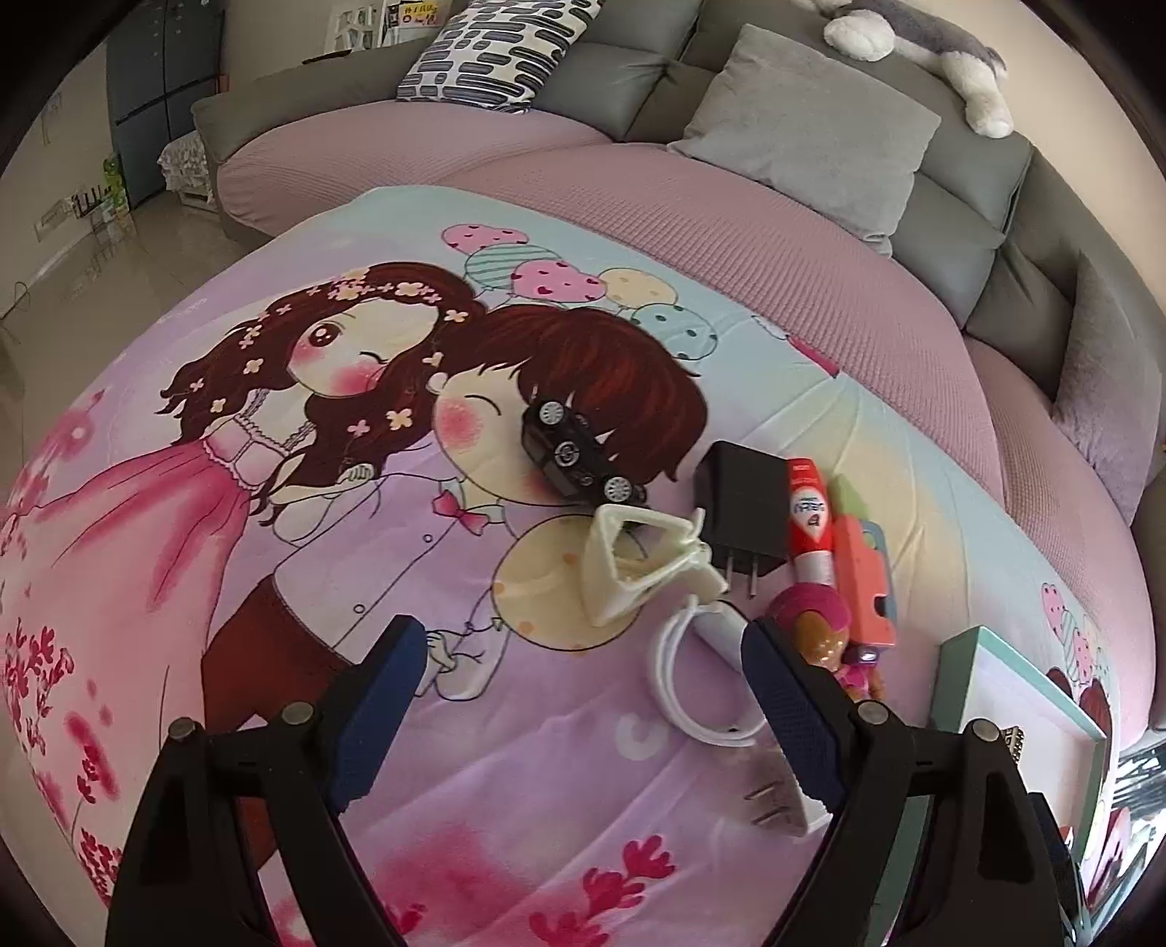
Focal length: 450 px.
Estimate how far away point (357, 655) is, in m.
0.15
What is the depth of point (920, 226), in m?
0.52
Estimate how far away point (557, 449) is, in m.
0.19
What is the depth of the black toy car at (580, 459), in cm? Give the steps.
True span ≈ 2.6 cm
Edge pixels: (552, 484), (599, 444)
Apparent span = √((599 - 552)² + (484 - 444)²) = 62 px
Distance from the camera = focal length × true span / apparent span = 450 × 2.6 / 62 = 18.9 cm
